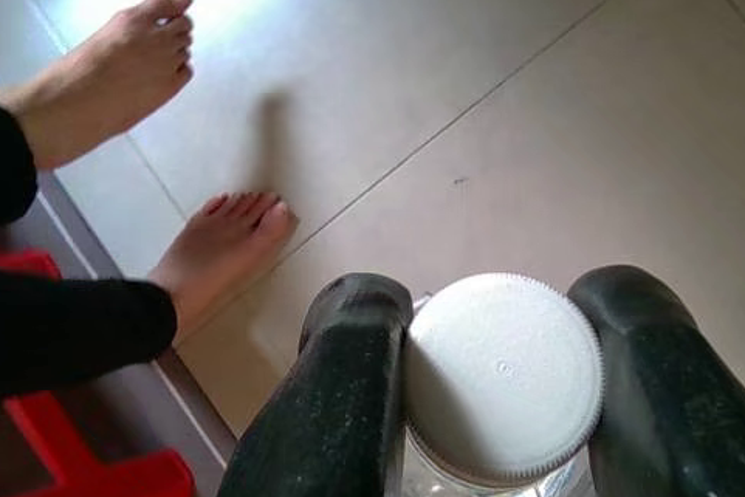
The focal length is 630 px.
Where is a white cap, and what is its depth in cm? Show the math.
Pixel: (501, 359)
Edges: (503, 274), (503, 486)
Apparent span = 486 - 274 = 212 px
True span ≈ 2.8 cm
Distance from the camera = focal length × true span / apparent span = 630 × 2.8 / 212 = 8.3 cm
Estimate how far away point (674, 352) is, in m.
0.070
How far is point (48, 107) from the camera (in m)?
0.502
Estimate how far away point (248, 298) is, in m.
0.707
